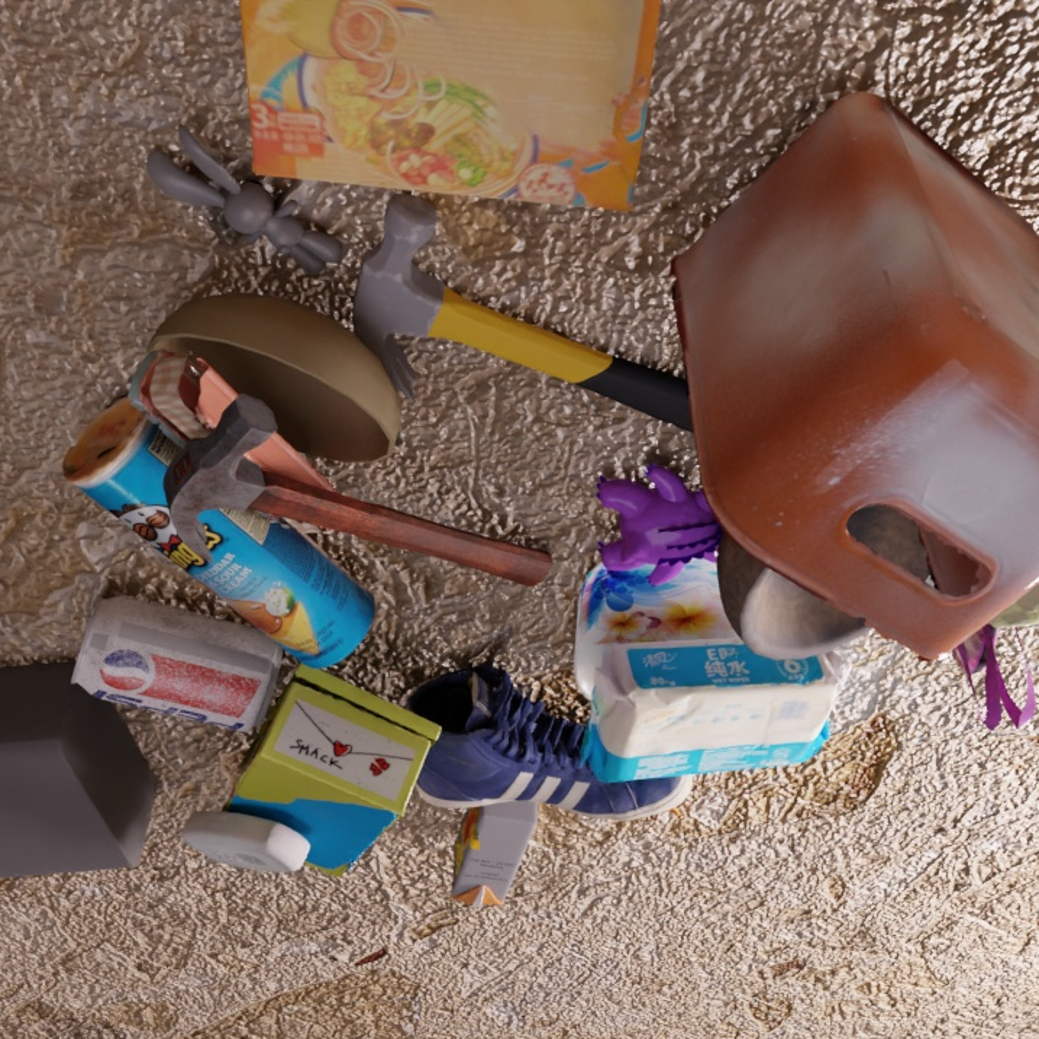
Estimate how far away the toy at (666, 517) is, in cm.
93.0
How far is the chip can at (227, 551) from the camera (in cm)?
90.3
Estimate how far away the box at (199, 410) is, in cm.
81.2
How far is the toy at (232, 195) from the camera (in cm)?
75.3
